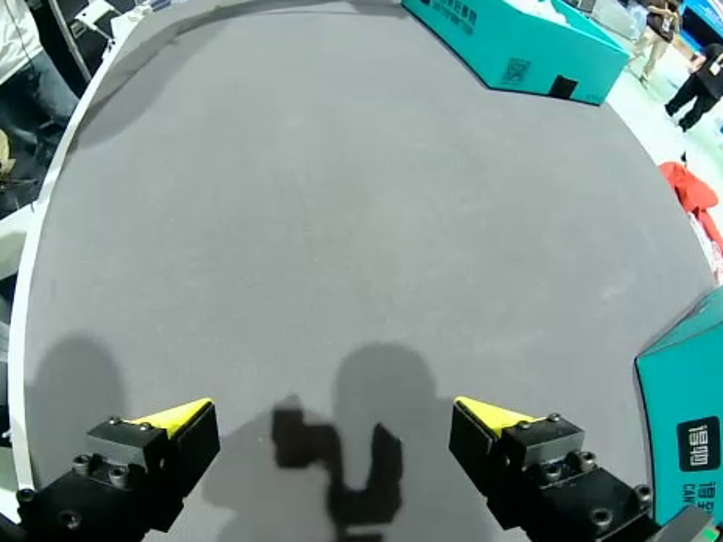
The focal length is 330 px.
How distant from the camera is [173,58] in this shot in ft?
1.339

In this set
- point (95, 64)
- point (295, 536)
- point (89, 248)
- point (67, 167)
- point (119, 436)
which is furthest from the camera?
point (95, 64)

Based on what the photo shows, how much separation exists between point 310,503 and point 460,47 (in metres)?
0.610

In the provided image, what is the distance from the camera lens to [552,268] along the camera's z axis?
0.282 m

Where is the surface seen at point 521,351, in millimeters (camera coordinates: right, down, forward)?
(133, 64, 245)

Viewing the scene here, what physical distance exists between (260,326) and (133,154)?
0.899 feet

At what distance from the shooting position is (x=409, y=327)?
246 mm

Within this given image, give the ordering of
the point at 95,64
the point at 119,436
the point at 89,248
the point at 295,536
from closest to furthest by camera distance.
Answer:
the point at 119,436 → the point at 295,536 → the point at 89,248 → the point at 95,64

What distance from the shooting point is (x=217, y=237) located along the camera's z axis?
0.266 meters

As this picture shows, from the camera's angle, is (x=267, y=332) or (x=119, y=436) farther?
(x=267, y=332)

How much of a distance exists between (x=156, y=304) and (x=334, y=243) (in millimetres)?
159

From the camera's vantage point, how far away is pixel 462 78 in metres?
0.410

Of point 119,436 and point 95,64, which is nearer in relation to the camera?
point 119,436

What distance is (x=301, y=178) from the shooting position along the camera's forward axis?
0.982 feet

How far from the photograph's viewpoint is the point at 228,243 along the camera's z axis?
0.264 m

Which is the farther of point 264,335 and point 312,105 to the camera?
point 312,105

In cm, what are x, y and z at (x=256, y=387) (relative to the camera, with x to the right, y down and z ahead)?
(-7.4, 8.3, 21.7)

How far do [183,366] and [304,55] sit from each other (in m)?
0.437

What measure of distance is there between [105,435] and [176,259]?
22.8 centimetres

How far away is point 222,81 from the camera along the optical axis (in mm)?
370

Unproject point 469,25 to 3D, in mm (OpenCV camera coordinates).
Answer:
(174, -376, 384)

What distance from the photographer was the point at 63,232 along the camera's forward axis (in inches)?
10.08

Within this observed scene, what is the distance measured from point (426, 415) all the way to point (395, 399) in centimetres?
2.6
